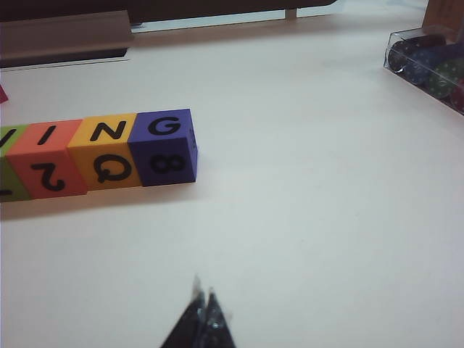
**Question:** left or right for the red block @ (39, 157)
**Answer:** left

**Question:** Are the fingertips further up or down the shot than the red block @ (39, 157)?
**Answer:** down

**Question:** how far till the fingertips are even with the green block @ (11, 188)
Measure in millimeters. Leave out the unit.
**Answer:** 188

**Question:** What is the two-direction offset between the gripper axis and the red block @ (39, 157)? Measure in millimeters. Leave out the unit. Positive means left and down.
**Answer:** [+167, +58]

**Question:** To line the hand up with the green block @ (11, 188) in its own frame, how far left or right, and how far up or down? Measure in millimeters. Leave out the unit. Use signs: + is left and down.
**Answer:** [+203, +91]

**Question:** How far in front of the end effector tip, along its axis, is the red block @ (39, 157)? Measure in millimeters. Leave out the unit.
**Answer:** 188

